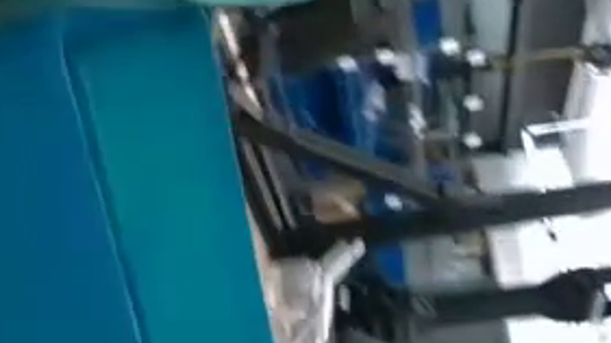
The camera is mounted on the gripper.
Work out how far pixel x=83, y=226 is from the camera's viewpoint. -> I'd say 186mm.
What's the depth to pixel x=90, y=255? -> It's 188mm away.
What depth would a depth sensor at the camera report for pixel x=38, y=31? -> Close to 175mm.
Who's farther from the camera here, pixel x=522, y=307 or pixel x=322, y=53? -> That's pixel x=522, y=307.
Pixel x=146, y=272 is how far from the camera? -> Roughly 376mm from the viewpoint.
